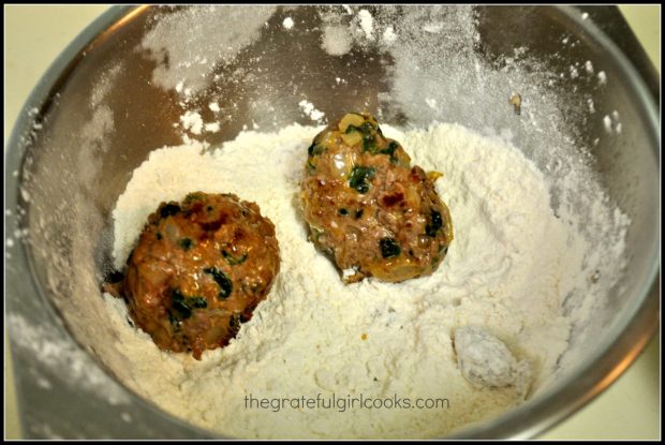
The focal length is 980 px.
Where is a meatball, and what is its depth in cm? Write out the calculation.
Pixel: (371, 205)
Endpoints: (322, 132), (420, 273)
Apparent size = √((420 − 322)² + (273 − 132)²) = 172 px
Actual size ≈ 5.0 cm
Depth = focal length × actual size / apparent size = 980 × 5.0 / 172 = 28.5 cm
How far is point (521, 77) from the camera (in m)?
0.31
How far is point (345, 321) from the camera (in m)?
0.29
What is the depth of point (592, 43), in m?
0.29
